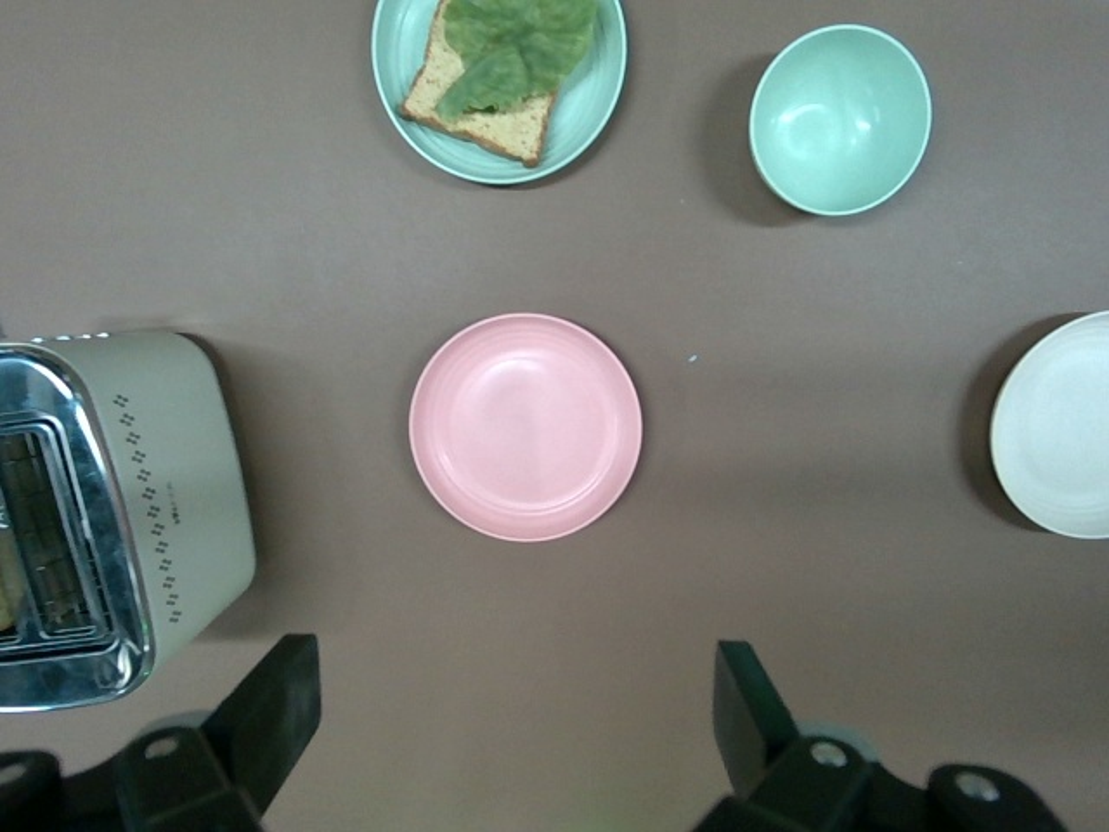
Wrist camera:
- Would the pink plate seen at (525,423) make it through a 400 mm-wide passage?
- Yes
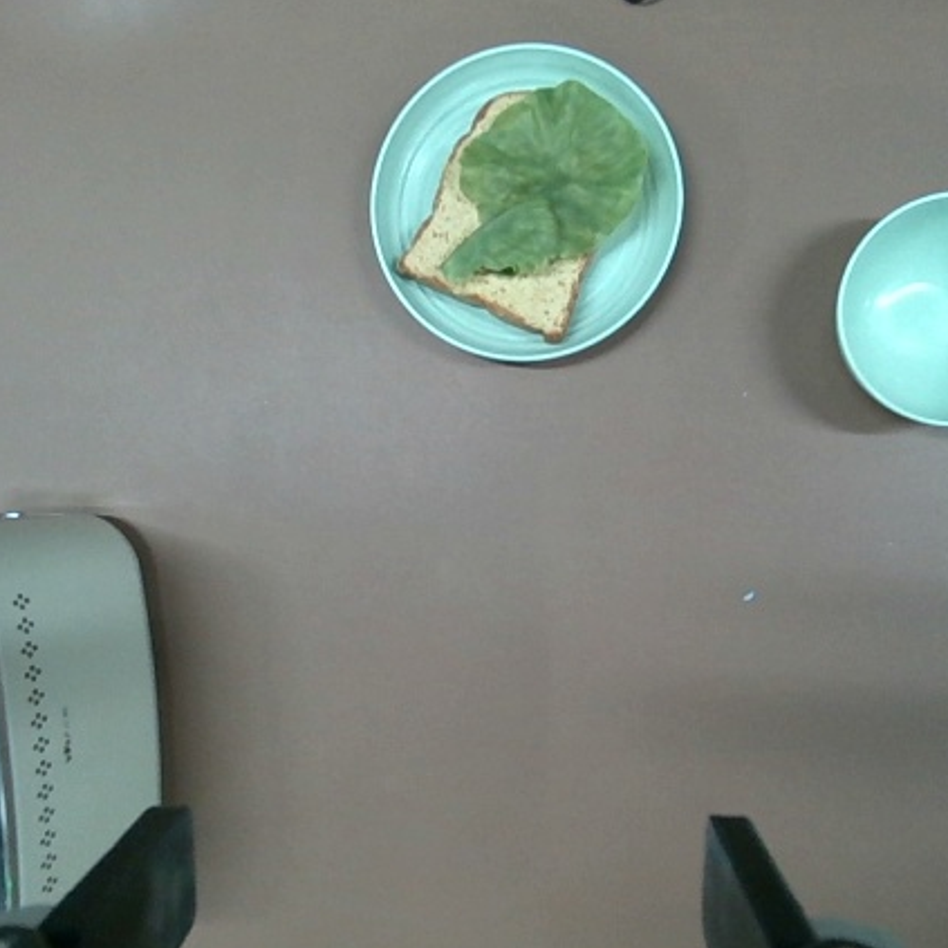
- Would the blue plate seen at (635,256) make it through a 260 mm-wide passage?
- Yes
